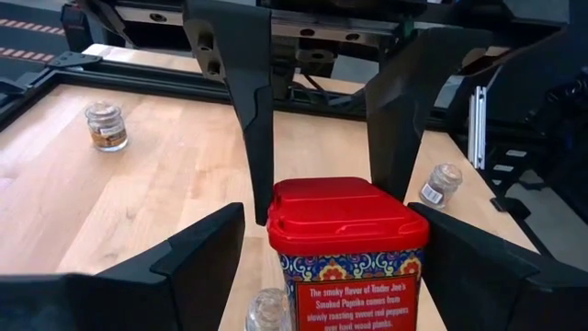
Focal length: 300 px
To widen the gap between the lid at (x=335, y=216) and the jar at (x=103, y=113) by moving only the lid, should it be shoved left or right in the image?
right
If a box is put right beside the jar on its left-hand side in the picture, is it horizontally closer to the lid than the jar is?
no
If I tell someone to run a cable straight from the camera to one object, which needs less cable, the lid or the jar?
the lid
